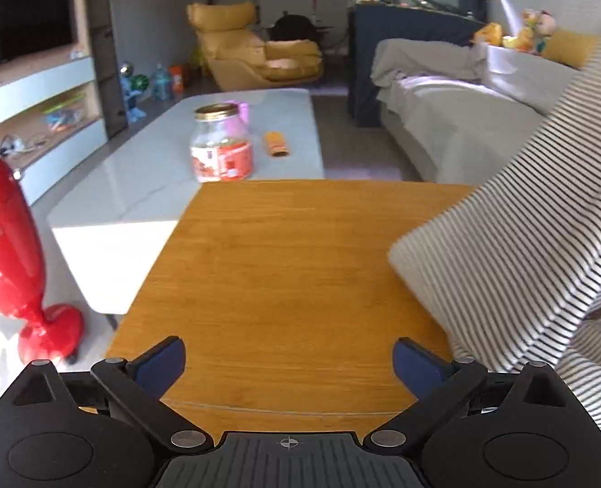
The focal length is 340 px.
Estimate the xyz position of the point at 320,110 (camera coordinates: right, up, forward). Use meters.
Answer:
(0.170, 1.116, 2.674)

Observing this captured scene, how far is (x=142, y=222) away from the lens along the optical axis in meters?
0.547

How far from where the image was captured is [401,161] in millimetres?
1770

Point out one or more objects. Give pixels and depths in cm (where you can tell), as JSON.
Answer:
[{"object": "covered sofa", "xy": [459, 118], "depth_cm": 101.5}, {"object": "white coffee table", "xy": [178, 172], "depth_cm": 70.2}, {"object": "glass jar", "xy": [221, 150]}, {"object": "wooden table", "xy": [287, 272], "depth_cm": 24.9}]

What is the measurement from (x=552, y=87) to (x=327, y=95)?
238.9 cm

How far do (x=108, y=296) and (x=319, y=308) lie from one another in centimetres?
64.7

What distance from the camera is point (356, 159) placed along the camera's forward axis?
1.769 m

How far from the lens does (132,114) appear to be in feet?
9.269

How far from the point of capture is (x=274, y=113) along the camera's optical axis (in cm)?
107.5

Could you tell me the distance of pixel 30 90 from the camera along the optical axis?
1442 mm

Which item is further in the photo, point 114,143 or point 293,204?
point 114,143

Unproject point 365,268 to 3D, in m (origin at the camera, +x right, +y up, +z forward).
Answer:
(0.049, -0.018, 0.251)

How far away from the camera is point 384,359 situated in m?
0.185

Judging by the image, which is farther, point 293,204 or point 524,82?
point 524,82

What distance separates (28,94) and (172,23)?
3010 mm

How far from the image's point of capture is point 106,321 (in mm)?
845

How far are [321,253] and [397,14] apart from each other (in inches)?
88.99

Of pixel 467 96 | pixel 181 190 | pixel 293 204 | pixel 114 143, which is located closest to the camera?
pixel 293 204
